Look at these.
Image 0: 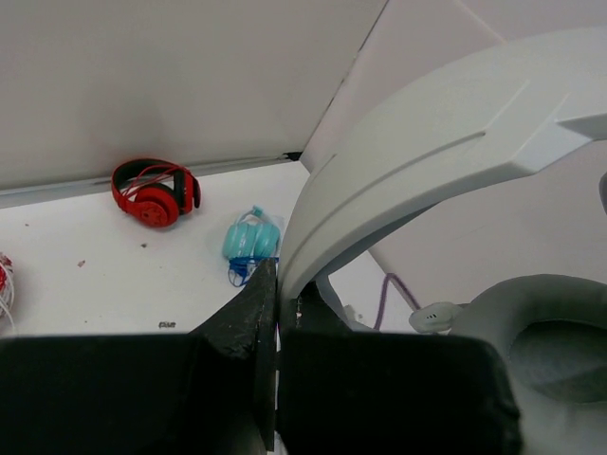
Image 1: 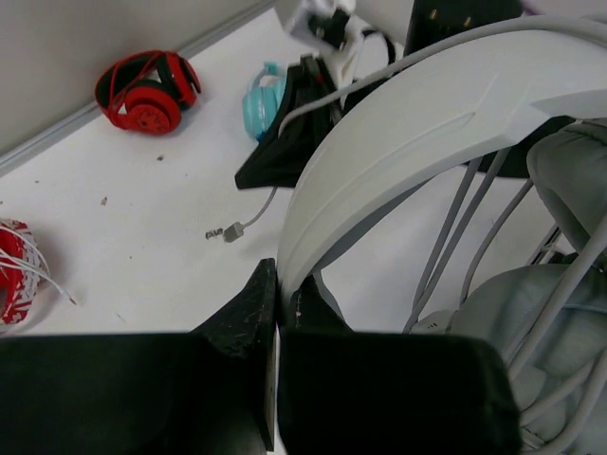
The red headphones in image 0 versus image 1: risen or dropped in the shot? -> Dropped.
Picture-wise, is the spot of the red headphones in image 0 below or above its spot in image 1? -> Below.
